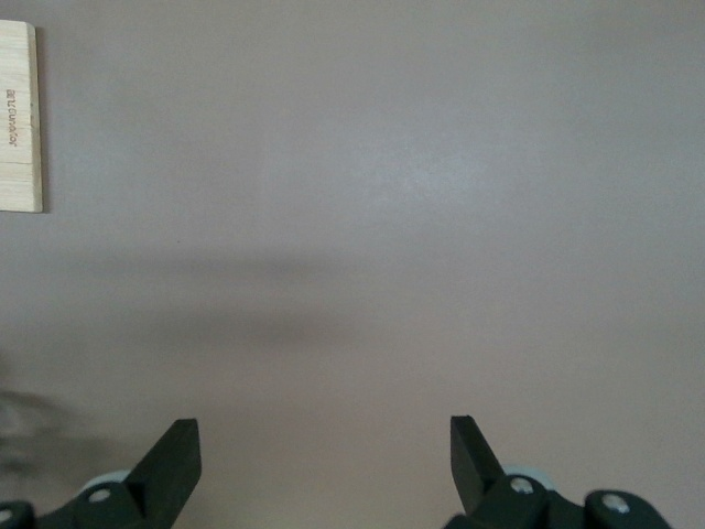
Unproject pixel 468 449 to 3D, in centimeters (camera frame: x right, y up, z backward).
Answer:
(3.3, -5.4, -12.5)

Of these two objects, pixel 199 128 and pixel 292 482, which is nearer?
pixel 199 128

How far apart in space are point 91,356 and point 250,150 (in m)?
0.37

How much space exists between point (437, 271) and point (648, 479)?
46.5cm

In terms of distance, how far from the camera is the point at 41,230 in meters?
0.58

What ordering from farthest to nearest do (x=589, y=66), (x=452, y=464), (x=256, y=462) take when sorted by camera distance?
1. (x=256, y=462)
2. (x=589, y=66)
3. (x=452, y=464)

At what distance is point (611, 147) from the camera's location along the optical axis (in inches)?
22.85

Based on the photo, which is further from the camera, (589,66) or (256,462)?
(256,462)

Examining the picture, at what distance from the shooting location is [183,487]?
13.3cm

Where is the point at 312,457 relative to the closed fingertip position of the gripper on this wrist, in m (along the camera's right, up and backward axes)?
(-0.053, -0.226, -0.470)

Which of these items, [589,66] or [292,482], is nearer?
[589,66]

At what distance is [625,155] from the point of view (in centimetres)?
58.2

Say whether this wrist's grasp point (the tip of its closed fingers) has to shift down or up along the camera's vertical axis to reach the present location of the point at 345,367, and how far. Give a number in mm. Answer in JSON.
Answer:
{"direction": "down", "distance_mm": 86}

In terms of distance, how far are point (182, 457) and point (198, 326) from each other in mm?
500

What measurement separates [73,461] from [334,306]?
0.46 meters

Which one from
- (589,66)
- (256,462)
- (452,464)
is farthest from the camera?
(256,462)

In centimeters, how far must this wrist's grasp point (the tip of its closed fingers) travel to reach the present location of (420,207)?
45.7

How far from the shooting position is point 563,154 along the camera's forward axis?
0.58 m

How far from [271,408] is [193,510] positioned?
0.675ft

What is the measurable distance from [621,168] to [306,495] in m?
0.66

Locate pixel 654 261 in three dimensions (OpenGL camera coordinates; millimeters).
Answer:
(428, 7, -603)

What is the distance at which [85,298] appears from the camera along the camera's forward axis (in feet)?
1.96

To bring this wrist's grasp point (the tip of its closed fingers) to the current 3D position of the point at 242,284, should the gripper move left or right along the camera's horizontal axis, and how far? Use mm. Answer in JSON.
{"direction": "left", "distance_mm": 147}

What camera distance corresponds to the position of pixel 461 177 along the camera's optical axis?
583 millimetres

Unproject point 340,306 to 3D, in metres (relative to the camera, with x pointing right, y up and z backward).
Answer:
(-0.020, -0.057, -0.604)

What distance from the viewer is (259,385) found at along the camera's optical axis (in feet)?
2.03

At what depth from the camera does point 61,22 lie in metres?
0.55
